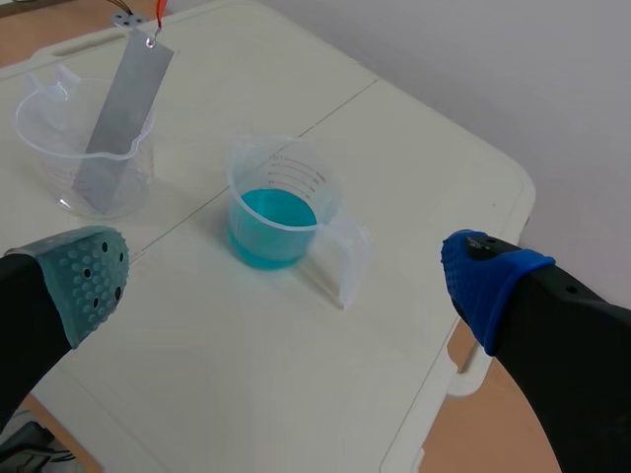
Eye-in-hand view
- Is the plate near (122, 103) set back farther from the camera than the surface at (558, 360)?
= Yes.
